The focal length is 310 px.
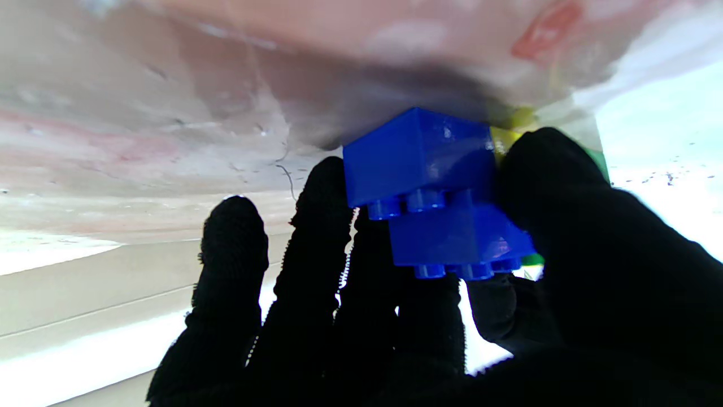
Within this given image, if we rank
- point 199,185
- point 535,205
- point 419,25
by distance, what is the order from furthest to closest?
point 199,185 → point 535,205 → point 419,25

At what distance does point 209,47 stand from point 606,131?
0.128 m

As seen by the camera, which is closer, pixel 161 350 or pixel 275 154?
pixel 275 154

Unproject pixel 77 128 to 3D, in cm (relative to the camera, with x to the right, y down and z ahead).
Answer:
(-6.0, -1.6, 6.7)

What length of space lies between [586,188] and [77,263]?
443 mm

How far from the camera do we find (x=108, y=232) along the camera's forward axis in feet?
0.794

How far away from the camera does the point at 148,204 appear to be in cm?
15.1

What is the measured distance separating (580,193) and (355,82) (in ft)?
0.166

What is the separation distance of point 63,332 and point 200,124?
1.272 ft

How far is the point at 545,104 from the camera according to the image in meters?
0.079

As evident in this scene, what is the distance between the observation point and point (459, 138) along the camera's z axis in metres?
0.078

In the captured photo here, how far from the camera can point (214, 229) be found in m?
0.098

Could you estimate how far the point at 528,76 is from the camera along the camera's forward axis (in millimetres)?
65

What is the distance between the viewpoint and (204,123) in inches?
2.80

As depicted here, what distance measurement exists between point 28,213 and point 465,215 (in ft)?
0.633

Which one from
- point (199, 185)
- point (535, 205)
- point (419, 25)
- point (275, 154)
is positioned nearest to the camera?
point (419, 25)

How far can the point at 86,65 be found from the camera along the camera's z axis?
48 mm

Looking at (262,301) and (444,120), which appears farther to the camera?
(262,301)

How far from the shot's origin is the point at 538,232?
0.223ft

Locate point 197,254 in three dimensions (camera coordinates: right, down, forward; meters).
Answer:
(-0.192, 0.064, 0.384)

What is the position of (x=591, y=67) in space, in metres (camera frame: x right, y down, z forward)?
(0.051, -0.028, 0.064)

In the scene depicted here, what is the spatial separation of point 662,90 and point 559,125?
0.080ft

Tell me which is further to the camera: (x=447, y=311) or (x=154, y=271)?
(x=154, y=271)
